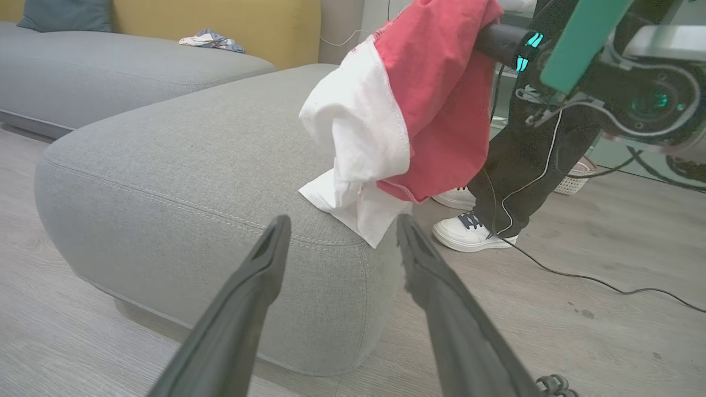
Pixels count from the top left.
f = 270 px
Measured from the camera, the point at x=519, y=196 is 28.1 inches away.
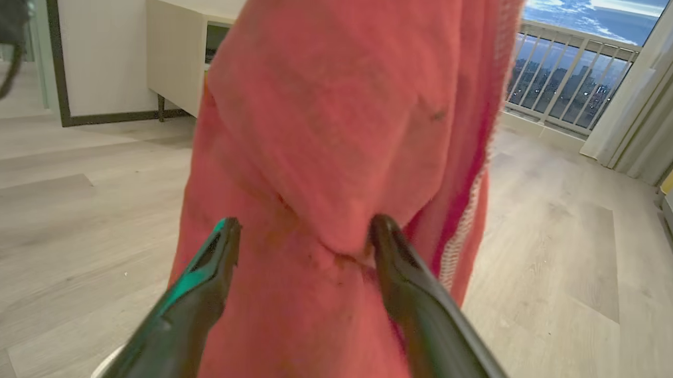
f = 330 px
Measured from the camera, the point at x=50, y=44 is 40.1 inches away.
